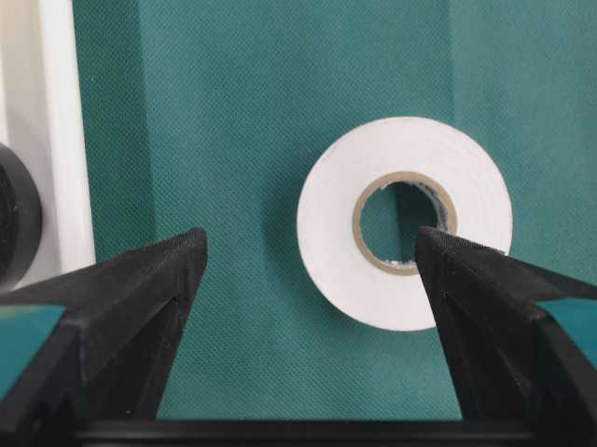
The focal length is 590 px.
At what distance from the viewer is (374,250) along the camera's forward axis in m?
0.23

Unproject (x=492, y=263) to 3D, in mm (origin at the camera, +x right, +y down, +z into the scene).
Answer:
(42, 9, 123)

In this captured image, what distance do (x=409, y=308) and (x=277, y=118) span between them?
3.38 inches

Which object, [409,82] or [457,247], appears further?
[409,82]

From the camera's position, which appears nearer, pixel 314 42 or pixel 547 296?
pixel 547 296

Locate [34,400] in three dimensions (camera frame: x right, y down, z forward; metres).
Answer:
(-0.037, 0.027, 0.087)

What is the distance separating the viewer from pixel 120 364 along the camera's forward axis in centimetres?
13.2

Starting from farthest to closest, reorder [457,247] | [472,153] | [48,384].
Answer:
[472,153]
[457,247]
[48,384]

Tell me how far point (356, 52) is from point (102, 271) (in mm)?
142

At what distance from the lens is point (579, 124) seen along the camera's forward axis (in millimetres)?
227

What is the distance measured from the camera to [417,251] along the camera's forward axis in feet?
0.53

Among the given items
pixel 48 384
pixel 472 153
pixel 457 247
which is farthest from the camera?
pixel 472 153

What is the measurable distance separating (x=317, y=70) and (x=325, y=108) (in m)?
0.01

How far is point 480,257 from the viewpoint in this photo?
0.13m

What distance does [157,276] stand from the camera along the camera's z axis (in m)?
0.13

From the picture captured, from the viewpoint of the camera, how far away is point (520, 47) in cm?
22.6

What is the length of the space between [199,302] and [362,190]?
75 millimetres

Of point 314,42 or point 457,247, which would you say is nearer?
point 457,247

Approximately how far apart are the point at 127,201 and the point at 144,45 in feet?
0.20

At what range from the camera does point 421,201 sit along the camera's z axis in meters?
0.23

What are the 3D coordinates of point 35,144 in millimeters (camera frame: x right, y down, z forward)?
(-95, -28, 223)

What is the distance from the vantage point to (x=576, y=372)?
8.5 centimetres

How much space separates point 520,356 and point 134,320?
2.84 inches
